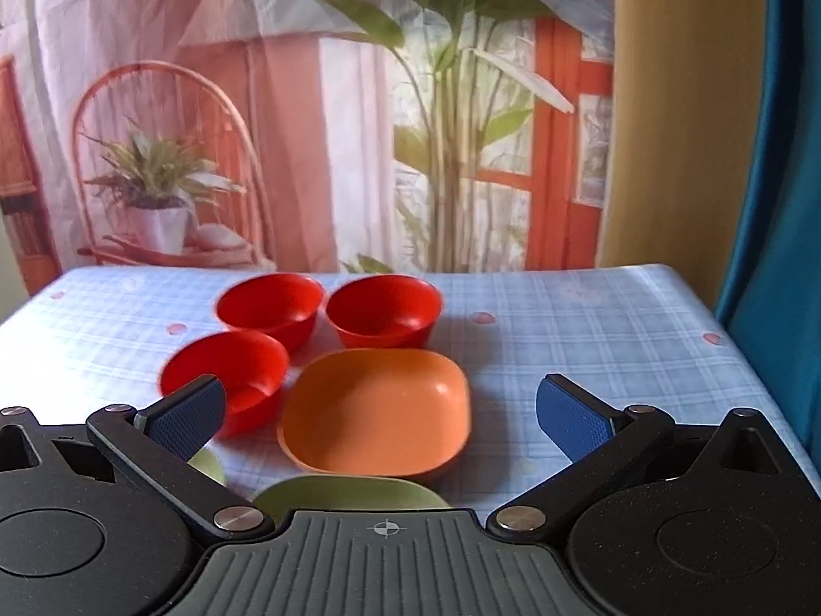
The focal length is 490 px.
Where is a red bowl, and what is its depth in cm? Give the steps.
Location: (379, 310)
Edges: (326, 311), (441, 311)
Span in pixels = 441 − 326 = 115 px
Real span ≈ 11.8 cm
Distance from the camera = focal length × real span / span in pixels = 490 × 11.8 / 115 = 50.3 cm
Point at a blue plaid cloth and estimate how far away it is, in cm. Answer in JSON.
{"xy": [629, 333], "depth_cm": 49.6}
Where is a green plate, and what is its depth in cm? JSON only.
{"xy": [326, 492], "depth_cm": 30.9}
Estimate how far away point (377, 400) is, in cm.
42.3
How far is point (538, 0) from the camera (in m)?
0.546
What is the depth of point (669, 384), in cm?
41.1
